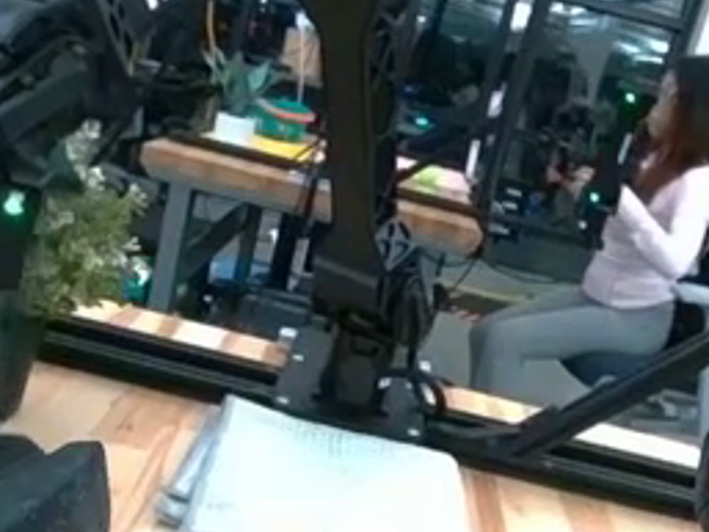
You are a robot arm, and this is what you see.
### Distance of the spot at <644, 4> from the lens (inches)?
189.8 in

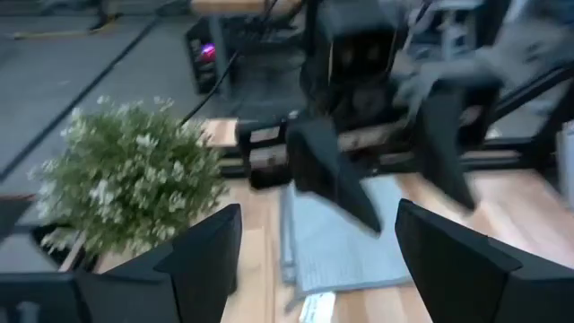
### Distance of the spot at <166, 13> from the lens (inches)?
158.0 in

